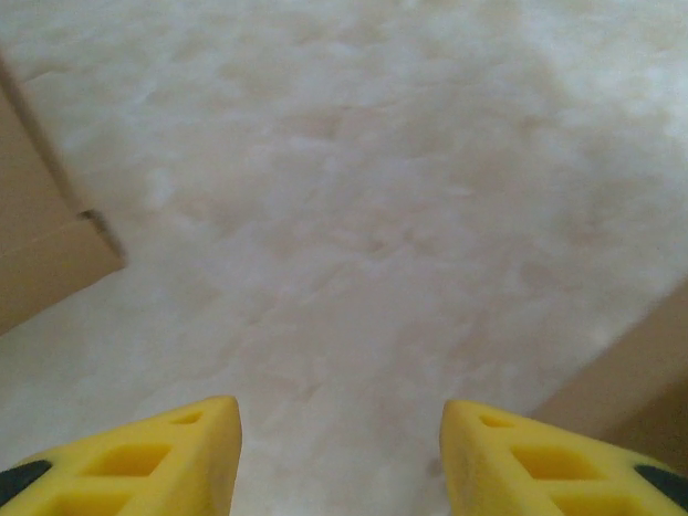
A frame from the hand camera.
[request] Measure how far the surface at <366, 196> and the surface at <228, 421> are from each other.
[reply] 189 mm
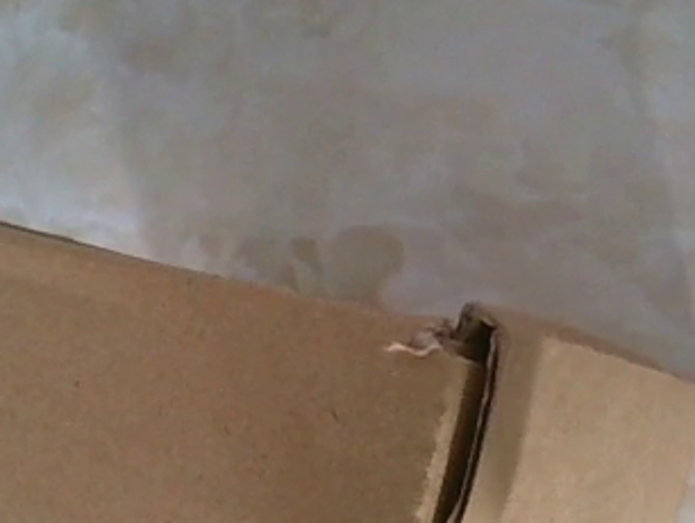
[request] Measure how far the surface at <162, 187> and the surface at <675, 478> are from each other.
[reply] 195 mm
